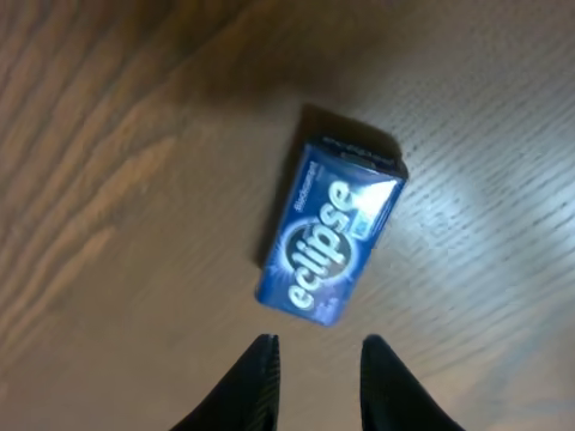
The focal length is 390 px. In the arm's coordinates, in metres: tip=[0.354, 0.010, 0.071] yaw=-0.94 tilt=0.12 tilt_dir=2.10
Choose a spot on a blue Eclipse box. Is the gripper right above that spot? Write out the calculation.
Blue Eclipse box: at (350, 178)
Going straight down, the gripper lands at: (333, 236)
Gap right in the image ~ 0.005 m
Gap up in the image ~ 0.024 m
Image right, in the arm's axes = (cos(yaw), sin(yaw)) = (cos(-0.94), sin(-0.94)) = (0.590, -0.808)
Image up, in the arm's axes = (-sin(yaw), cos(yaw)) = (0.808, 0.590)
Move = gap right * image right + gap up * image up = 0.005 * (0.590, -0.808) + 0.024 * (0.808, 0.590) = (0.022, 0.010) m
Goal = tip + move = (0.354, 0.010) + (0.022, 0.010) = (0.376, 0.020) m
Distance to move = sqrt(0.022**2 + 0.010**2) = 0.024 m
Lined up (within 0.02 m)? 0.024 >= 0.02, so no
